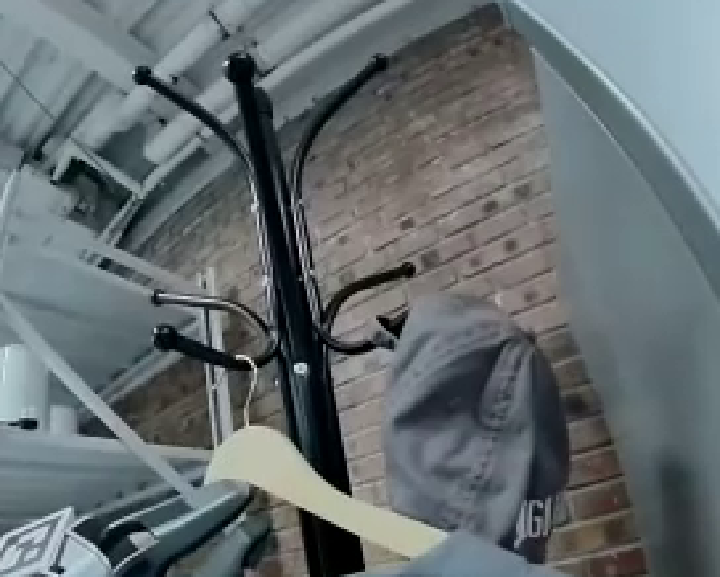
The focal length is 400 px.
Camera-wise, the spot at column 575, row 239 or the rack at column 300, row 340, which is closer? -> The rack at column 300, row 340.
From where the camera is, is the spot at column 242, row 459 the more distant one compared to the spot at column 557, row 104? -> Nope.
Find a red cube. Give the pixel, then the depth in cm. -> Red cube not found.
